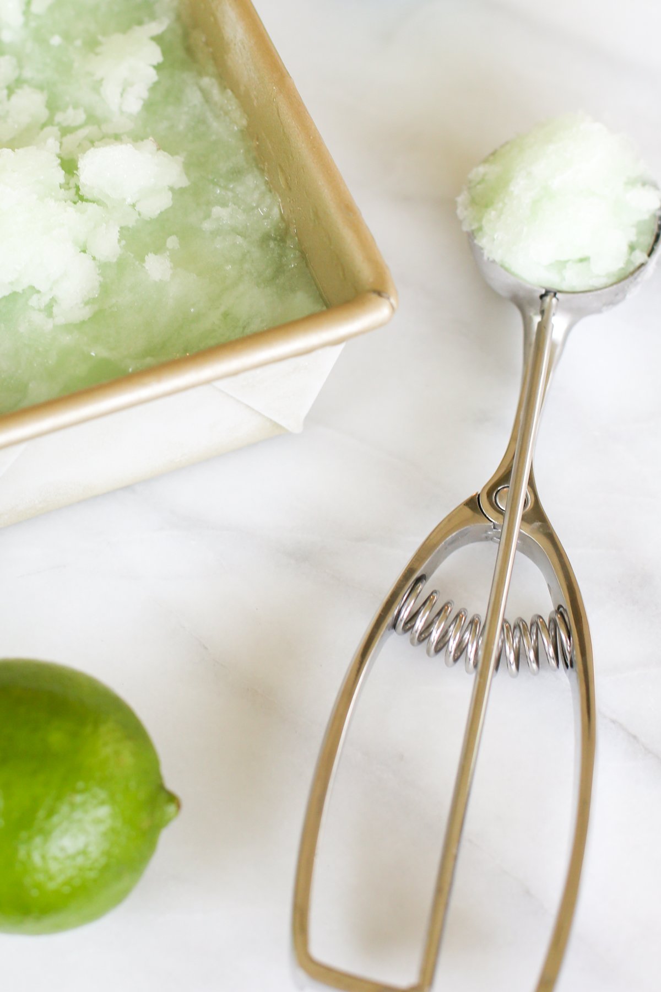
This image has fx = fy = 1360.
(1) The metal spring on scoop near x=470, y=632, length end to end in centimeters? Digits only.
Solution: 3.5
